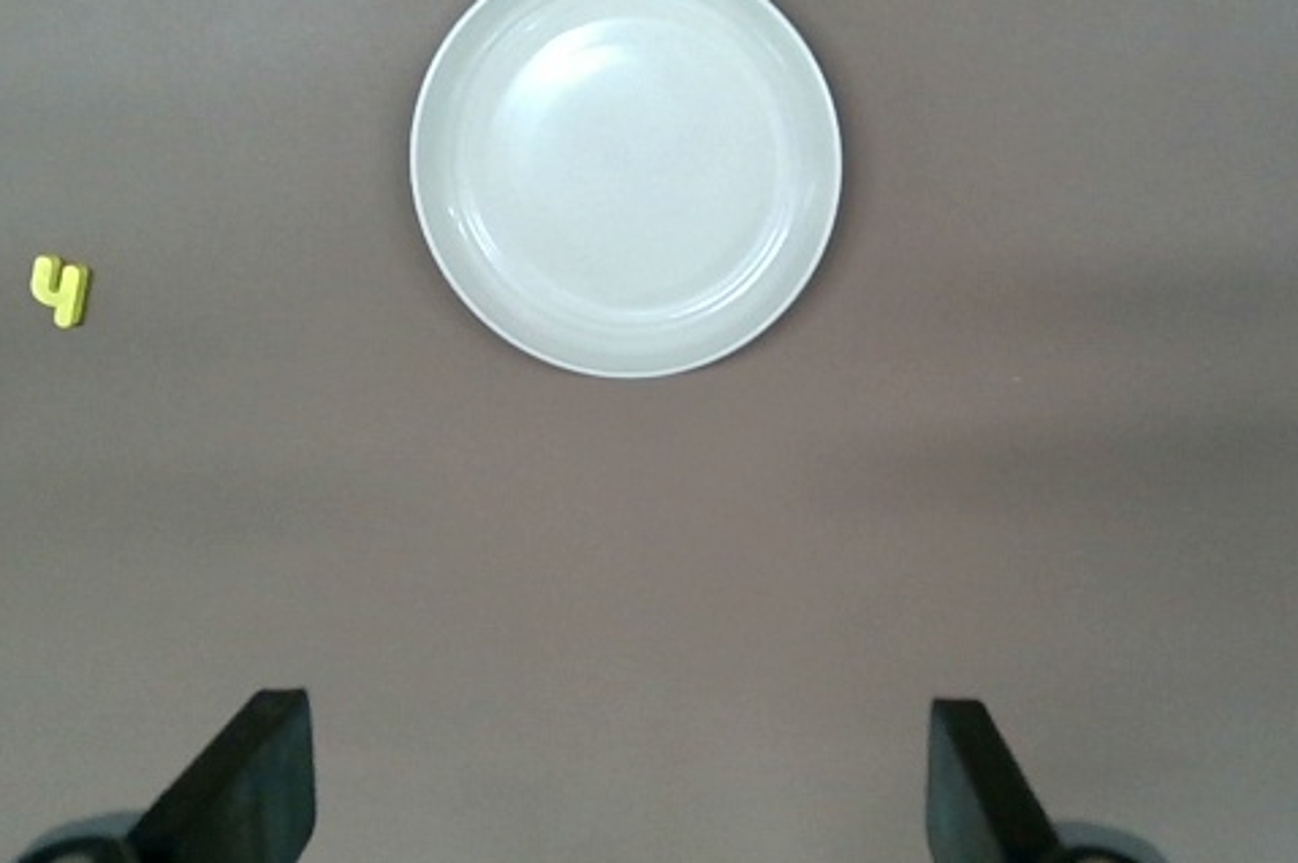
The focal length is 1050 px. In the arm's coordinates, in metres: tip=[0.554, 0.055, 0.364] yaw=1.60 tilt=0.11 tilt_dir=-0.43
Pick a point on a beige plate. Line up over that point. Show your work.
Beige plate: at (625, 156)
Going straight down, the gripper lands at: (705, 302)
Gap right in the picture ≈ -0.037 m
Gap up in the picture ≈ 0.070 m
Picture right, in the arm's axes = (cos(yaw), sin(yaw)) = (cos(1.60), sin(1.60)) = (-0.029, 1.000)
Picture up, in the arm's axes = (-sin(yaw), cos(yaw)) = (-1.000, -0.029)
Move = gap right * picture right + gap up * picture up = -0.037 * (-0.029, 1.000) + 0.070 * (-1.000, -0.029) = (-0.069, -0.039) m
New position = tip + move = (0.554, 0.055) + (-0.069, -0.039) = (0.485, 0.016) m
Distance to move = sqrt((-0.069)^2 + (-0.039)^2) = 0.079 m
Lined up already (within 0.02 m)? 0.079 >= 0.02, so no
